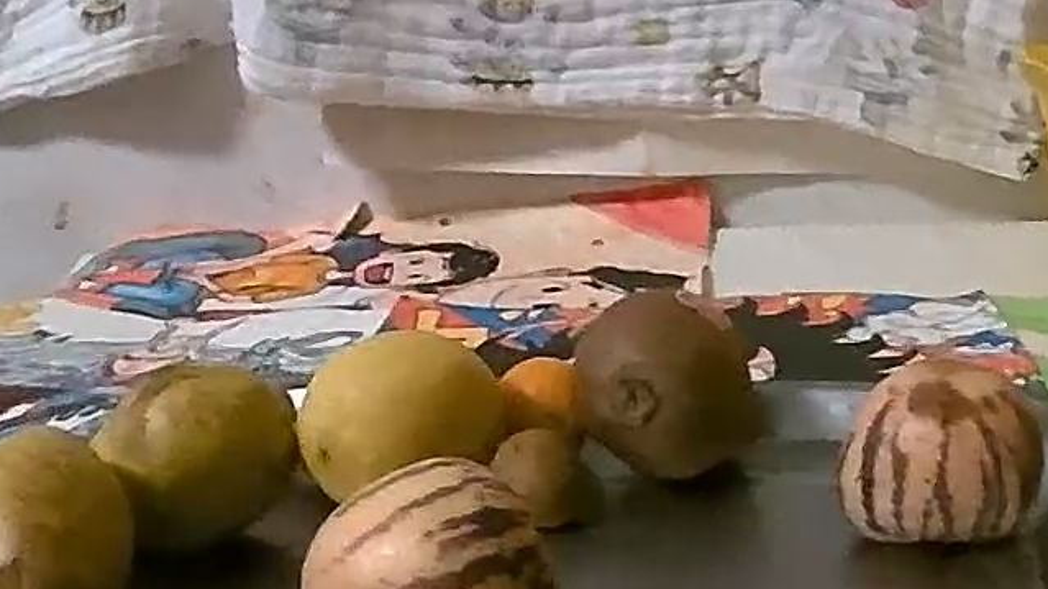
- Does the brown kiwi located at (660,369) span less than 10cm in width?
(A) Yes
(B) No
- (A) Yes
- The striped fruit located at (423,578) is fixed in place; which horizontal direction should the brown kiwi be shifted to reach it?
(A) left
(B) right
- (A) left
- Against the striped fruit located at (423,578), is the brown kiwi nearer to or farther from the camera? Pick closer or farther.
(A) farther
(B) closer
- (A) farther
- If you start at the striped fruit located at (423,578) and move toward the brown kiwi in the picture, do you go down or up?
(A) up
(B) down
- (A) up
